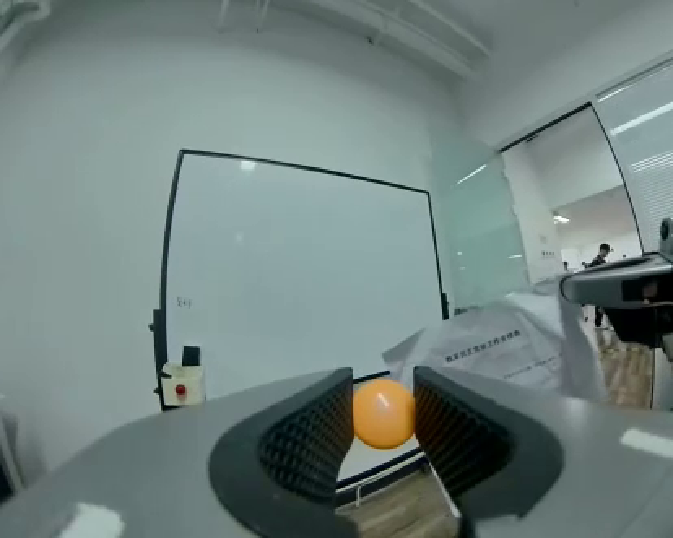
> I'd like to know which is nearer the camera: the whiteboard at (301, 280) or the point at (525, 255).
Of the whiteboard at (301, 280) and the point at (525, 255), the shallower in depth is the whiteboard at (301, 280).
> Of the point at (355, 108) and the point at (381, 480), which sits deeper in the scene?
For the point at (355, 108) versus the point at (381, 480), the deeper object is the point at (355, 108).
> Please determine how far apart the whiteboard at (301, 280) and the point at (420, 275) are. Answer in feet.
From the whiteboard at (301, 280) to the point at (420, 275) it is 1.9 feet.
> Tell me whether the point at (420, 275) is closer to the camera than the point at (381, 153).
yes
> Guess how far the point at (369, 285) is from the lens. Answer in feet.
The depth of the point at (369, 285) is 3.4 feet.
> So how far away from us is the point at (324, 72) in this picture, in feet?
The point at (324, 72) lies at roughly 5.1 feet from the camera.
